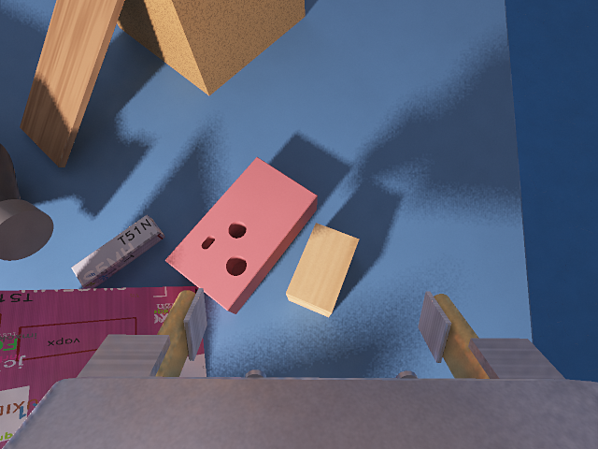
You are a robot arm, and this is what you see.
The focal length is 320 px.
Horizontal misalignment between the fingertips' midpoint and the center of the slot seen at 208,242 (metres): 0.07
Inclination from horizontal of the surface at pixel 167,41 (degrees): 90
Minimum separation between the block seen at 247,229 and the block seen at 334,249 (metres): 0.01
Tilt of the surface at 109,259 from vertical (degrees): 89
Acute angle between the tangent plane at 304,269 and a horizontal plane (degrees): 0
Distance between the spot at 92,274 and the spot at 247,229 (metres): 0.09
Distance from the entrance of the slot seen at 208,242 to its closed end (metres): 0.01
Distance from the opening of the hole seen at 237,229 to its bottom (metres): 0.02
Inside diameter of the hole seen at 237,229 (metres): 0.01
